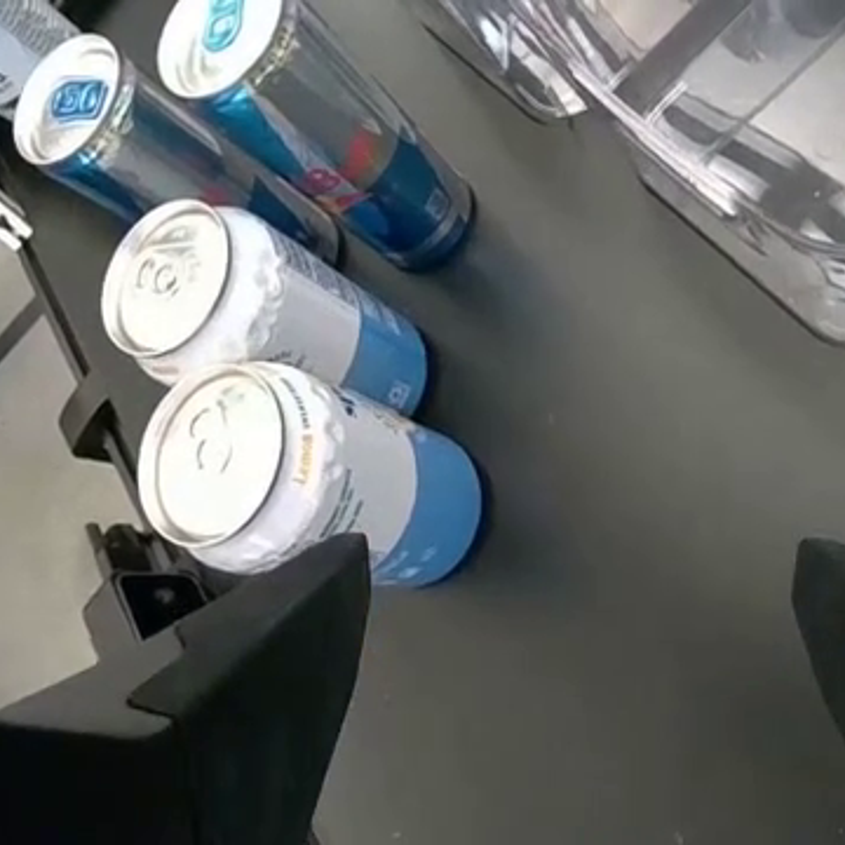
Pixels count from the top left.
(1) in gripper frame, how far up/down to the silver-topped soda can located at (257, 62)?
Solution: up by 3.2 in
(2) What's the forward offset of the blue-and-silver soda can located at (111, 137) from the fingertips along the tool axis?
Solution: 7.5 in
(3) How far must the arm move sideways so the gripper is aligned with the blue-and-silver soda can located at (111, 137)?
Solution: left by 6.0 in
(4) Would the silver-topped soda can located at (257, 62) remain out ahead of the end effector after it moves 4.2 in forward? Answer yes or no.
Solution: yes
